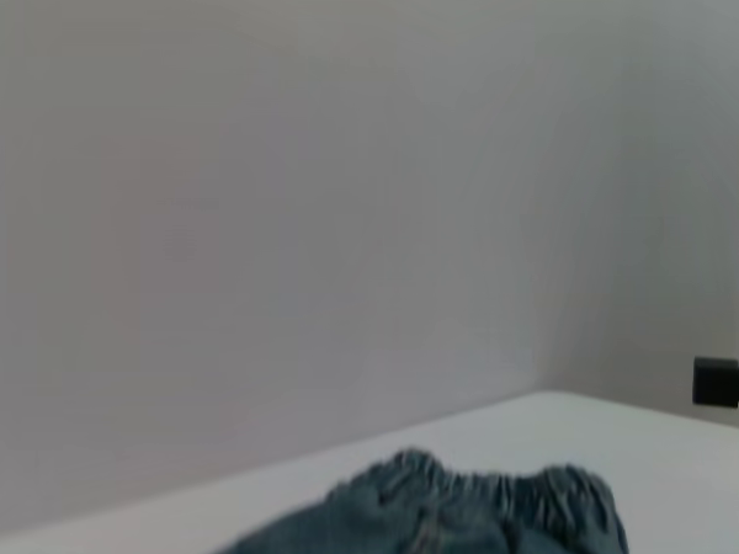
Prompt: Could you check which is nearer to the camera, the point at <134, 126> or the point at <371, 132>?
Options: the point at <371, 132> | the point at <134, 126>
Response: the point at <134, 126>

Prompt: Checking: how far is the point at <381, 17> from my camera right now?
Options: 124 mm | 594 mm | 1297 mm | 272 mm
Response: 594 mm

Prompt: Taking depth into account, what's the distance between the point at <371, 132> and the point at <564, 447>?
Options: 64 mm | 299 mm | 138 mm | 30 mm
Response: 299 mm

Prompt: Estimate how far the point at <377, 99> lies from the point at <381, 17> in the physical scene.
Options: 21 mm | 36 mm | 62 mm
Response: 62 mm

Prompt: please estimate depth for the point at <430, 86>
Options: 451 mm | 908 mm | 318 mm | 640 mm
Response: 640 mm

